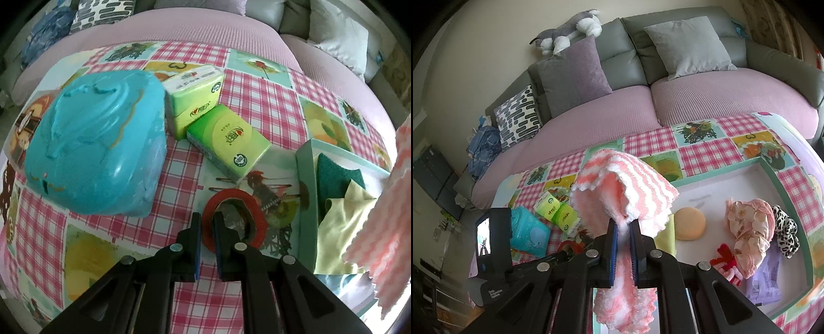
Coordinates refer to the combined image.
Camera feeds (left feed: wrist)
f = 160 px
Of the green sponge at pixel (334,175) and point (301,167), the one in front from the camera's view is the green sponge at pixel (334,175).
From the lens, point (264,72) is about 8.2 inches away.
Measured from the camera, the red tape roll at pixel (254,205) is 4.8 inches away.
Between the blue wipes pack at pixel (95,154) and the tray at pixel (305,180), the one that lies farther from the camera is the tray.
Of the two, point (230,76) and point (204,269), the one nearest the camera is point (204,269).
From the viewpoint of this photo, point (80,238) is 4.3 inches away.
